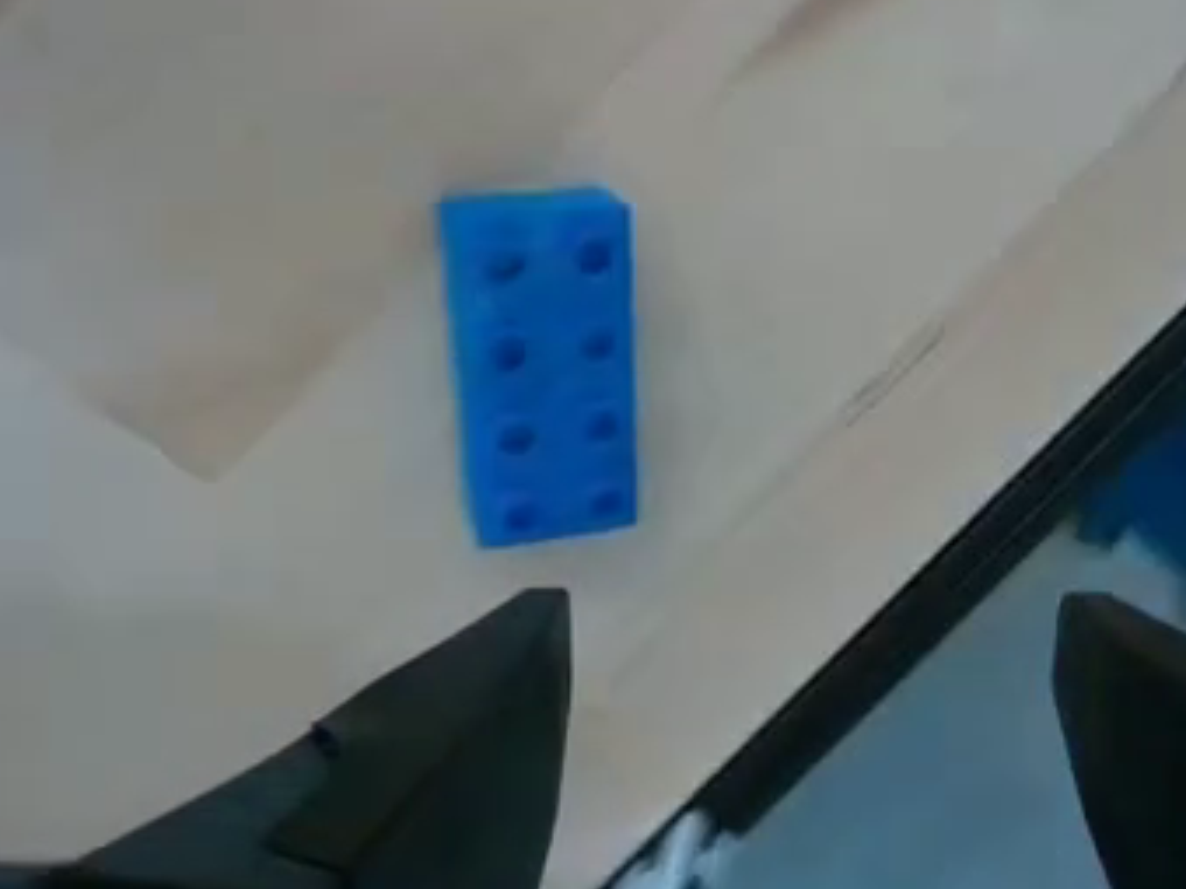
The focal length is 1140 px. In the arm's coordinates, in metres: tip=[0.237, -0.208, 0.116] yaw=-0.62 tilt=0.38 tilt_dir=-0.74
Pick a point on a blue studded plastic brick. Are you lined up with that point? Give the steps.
Blue studded plastic brick: at (537, 246)
Where the gripper would land: (560, 337)
Gap right in the image ≈ -0.003 m
Gap up in the image ≈ 0.016 m
Image right, in the arm's axes = (cos(yaw), sin(yaw)) = (cos(-0.62), sin(-0.62)) = (0.814, -0.581)
Image up, in the arm's axes = (-sin(yaw), cos(yaw)) = (0.581, 0.814)
Move = gap right × image right + gap up × image up = -0.003 × (0.814, -0.581) + 0.016 × (0.581, 0.814) = (0.007, 0.015) m
Target = tip + move = (0.237, -0.208) + (0.007, 0.015) = (0.244, -0.193) m
Distance to move = √(0.007² + 0.015²) = 0.017 m
Lined up (within 0.02 m)? 0.017 < 0.02, so yes
